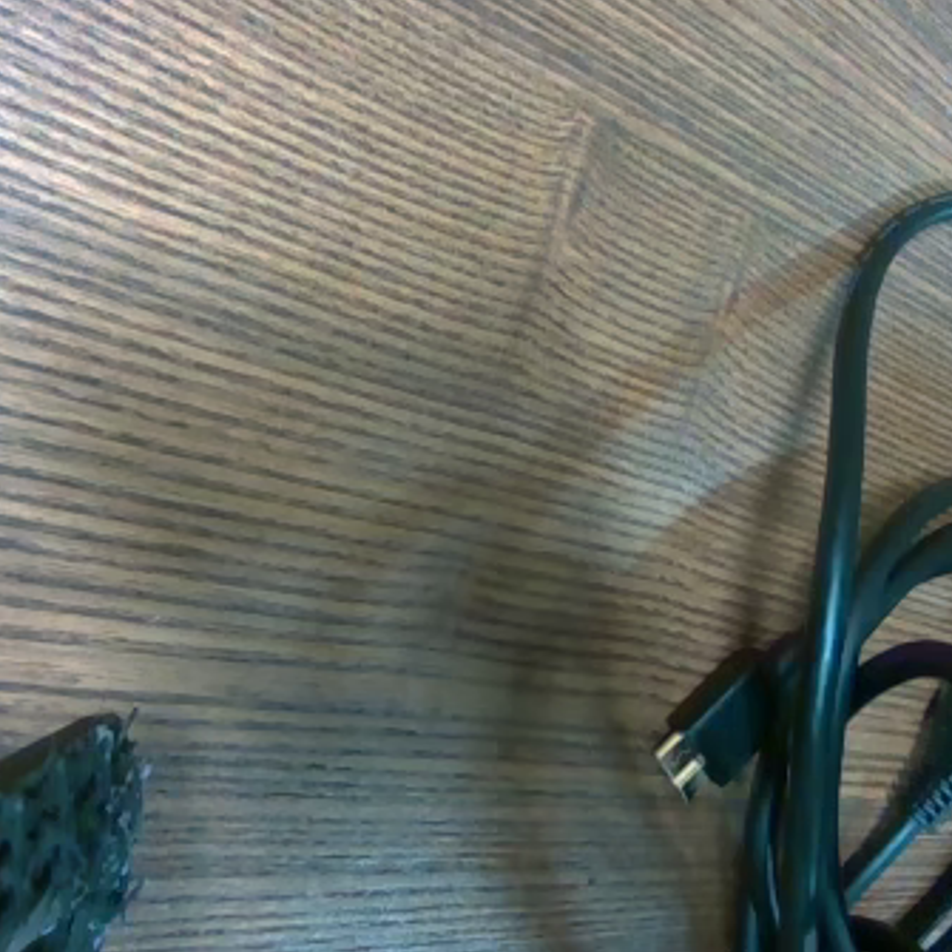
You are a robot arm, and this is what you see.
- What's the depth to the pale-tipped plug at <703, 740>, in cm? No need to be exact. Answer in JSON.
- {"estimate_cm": 16}
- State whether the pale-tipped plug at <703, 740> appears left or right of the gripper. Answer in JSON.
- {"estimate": "right"}
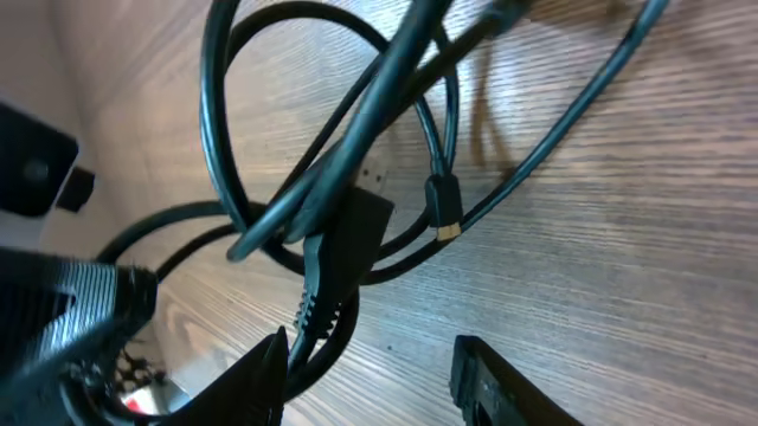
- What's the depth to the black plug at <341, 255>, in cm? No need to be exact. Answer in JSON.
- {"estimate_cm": 10}
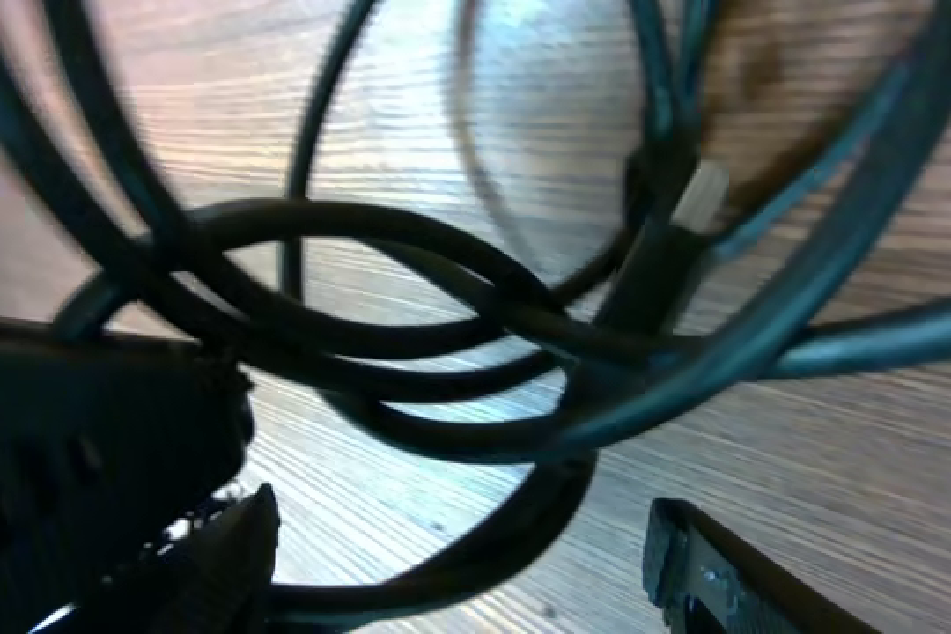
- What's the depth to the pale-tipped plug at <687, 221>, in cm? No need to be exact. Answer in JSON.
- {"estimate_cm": 11}
